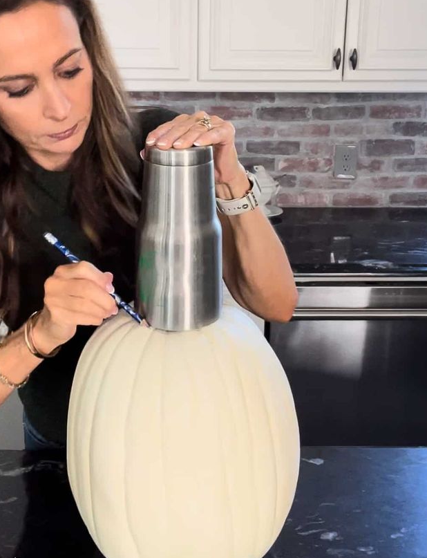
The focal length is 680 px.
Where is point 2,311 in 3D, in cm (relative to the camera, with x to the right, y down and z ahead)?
(-34, 5, 108)

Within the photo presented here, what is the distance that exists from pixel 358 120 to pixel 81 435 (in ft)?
6.46

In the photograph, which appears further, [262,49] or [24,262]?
[262,49]

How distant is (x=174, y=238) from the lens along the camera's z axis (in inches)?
25.3

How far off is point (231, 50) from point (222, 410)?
160cm

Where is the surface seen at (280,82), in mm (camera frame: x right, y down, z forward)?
(206, -608, 2087)

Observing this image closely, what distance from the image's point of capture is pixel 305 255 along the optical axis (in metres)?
2.03

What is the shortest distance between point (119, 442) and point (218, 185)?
44cm

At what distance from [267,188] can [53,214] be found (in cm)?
124

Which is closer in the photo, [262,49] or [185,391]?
[185,391]

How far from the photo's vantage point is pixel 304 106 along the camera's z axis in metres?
2.38

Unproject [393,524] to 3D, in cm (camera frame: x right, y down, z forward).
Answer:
(21, 28, 79)

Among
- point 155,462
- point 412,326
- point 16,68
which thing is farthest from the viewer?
point 412,326

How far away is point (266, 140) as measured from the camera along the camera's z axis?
7.95 ft

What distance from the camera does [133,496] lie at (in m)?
0.65

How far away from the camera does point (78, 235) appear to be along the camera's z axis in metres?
1.14

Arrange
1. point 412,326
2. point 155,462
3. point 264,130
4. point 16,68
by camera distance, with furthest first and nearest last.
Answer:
1. point 264,130
2. point 412,326
3. point 16,68
4. point 155,462

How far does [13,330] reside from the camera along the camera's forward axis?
1142 mm

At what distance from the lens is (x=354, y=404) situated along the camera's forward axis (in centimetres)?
211

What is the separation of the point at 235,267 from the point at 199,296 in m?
0.43

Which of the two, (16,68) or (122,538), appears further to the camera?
(16,68)

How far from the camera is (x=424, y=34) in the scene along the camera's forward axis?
6.66ft

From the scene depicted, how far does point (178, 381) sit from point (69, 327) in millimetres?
196
